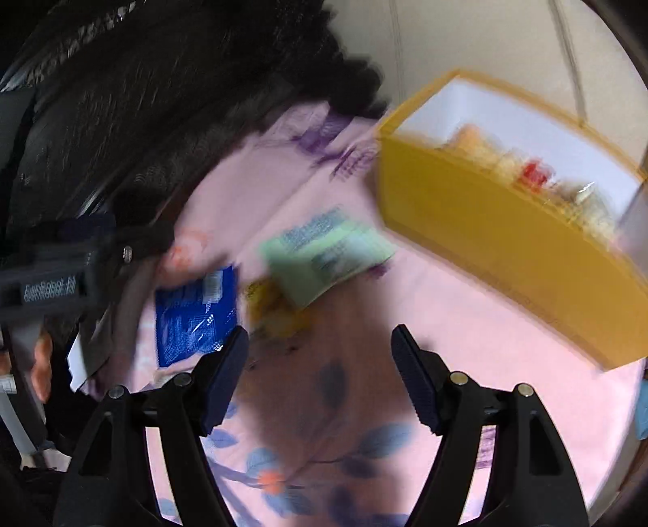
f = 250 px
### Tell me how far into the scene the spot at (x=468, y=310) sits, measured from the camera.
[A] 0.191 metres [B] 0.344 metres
[A] 0.191 metres

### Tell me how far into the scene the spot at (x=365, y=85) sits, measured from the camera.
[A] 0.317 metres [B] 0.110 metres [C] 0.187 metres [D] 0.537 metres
[A] 0.317 metres

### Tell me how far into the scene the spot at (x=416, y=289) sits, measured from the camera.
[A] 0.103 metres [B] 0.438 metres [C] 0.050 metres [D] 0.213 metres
[D] 0.213 metres

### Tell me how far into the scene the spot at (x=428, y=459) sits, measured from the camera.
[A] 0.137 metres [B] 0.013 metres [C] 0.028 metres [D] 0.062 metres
[A] 0.137 metres

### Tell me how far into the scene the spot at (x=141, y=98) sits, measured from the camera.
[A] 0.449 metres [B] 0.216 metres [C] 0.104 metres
[B] 0.216 metres

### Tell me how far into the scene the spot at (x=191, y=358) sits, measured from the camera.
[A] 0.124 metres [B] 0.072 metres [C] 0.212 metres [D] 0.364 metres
[C] 0.212 metres

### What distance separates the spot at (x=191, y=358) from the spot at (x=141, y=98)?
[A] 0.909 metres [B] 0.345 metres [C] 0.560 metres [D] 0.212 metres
[B] 0.345 metres

